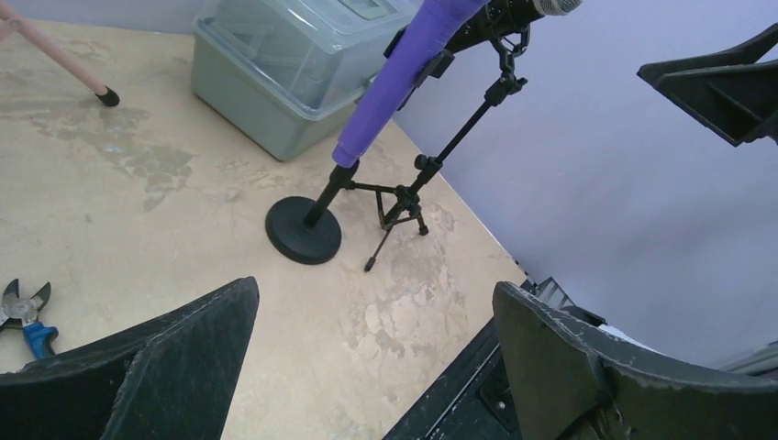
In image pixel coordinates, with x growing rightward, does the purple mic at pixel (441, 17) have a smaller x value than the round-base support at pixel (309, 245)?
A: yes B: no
B
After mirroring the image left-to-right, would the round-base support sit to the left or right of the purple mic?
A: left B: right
B
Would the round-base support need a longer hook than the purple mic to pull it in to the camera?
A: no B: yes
B
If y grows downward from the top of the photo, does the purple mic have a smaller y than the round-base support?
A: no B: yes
B
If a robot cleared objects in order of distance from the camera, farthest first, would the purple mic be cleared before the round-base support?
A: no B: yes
A
